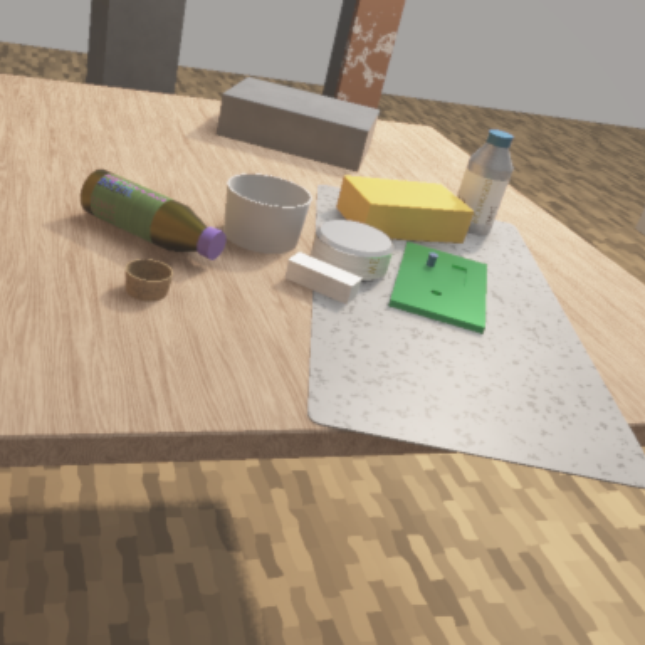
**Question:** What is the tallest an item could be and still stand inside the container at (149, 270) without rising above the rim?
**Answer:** 1.9 centimetres.

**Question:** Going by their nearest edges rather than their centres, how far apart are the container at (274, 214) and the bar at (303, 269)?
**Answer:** 4.0 centimetres.

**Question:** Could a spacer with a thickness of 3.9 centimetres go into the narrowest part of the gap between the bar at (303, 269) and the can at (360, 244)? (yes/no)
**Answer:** No.

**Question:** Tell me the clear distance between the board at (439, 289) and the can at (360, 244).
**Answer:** 1.1 centimetres.

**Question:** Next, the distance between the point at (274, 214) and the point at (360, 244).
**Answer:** 9.4 centimetres.

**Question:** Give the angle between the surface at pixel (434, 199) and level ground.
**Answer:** 0 degrees.

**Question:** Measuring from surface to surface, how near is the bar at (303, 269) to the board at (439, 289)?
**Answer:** 3.2 centimetres.

